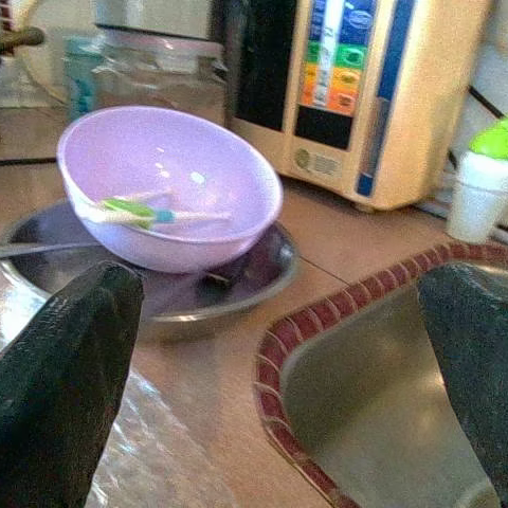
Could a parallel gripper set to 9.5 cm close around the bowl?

No

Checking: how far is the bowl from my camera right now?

31.6 cm

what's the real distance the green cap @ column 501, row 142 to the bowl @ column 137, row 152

31.0 cm

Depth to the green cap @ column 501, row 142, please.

36.9 cm

